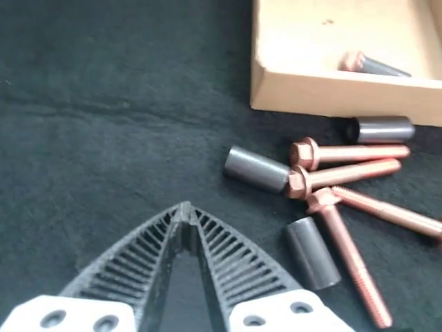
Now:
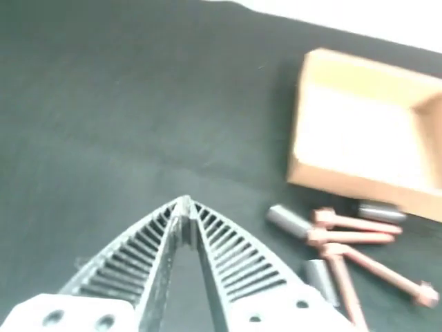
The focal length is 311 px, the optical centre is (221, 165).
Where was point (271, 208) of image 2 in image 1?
[231, 153]
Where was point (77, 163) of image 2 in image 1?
out of view
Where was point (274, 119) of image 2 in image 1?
[219, 19]
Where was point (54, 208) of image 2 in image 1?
out of view
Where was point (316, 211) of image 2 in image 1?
[298, 146]
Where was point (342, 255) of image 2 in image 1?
[336, 201]
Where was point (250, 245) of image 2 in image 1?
on the gripper
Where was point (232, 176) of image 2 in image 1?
[167, 115]
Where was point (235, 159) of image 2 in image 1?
[168, 88]
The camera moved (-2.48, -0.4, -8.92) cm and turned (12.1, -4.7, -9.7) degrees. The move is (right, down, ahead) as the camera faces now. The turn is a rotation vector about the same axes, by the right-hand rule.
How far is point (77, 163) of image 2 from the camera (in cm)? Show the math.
Same point in image 1: out of view, so can't triangulate
Depth ≈ 28.2 cm
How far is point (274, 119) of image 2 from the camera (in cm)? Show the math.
Same point in image 1: (219, 19)
Lens distortion: small
With the camera's turn undone = (219, 19) rotated by (-12.1, 4.7, 9.7) degrees = (262, 96)
Disparity in y = 96 − 119 = -23 px
Pixels from centre = 96 − 165 = -69 px
Depth = (focal length × move down − pixels from centre × move ahead) ÷ disparity = (311 × (-0.4) − (-69) × (-8.92)) ÷ (-23) = (-124.4 − 615.48) ÷ (-23) = -739.88 ÷ (-23) = 32.2 cm
